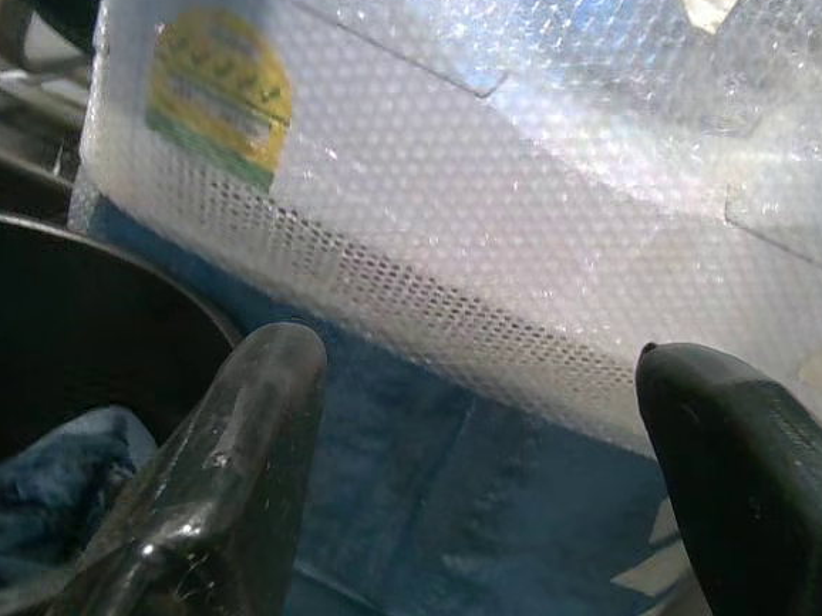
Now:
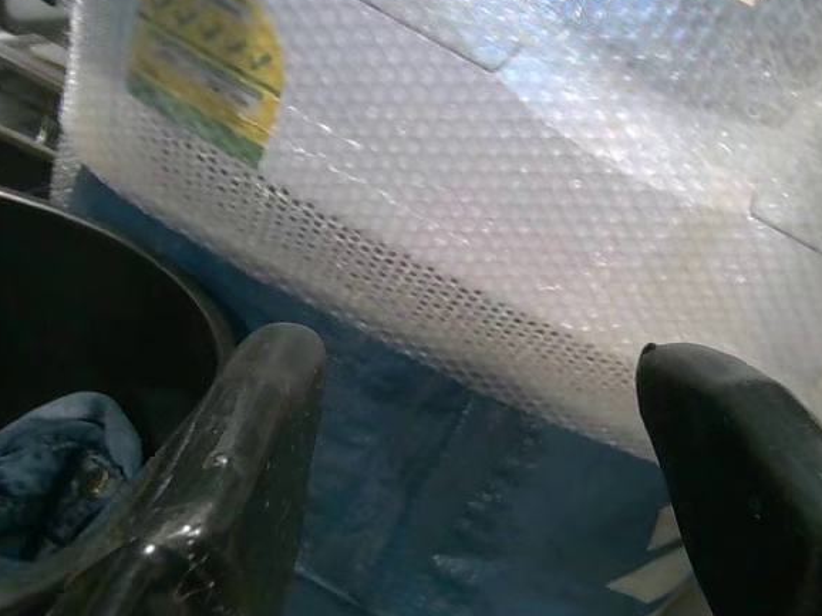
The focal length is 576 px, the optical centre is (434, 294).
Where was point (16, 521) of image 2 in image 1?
[49, 531]
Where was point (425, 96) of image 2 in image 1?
[422, 121]
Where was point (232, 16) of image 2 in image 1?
[244, 55]
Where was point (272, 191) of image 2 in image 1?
[282, 213]
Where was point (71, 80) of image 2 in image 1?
[92, 116]
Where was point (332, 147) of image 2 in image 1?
[337, 170]
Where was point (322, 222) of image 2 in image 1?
[329, 240]
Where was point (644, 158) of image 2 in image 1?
[626, 171]
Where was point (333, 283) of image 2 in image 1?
[340, 297]
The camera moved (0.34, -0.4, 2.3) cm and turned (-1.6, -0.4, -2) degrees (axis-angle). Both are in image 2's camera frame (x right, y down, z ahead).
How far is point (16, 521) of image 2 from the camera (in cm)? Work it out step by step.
In image 1: (49, 531)
Lens distortion: small
Without the rotation = (49, 531) rotated by (1.6, 0.4, 2) degrees = (51, 498)
Shift in x = 51 - 16 = 35 px
Pixels from centre = 51 - 434 = -383 px
Depth = (focal length × move right - pixels from centre × move ahead) / shift = (576 × 0.34 - (-383) × 2.3) / 35 = (195.84 - (-880.9)) / 35 = 1076.74 / 35 = 30.8 cm
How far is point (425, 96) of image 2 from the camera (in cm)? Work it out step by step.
In image 1: (422, 121)
Lens distortion: small
Without the rotation = (422, 121) rotated by (1.6, 0.4, 2) degrees = (432, 103)
Shift in x = 432 - 425 = 7 px, too small to triangulate
Estimated depth ≈ 27.0 cm
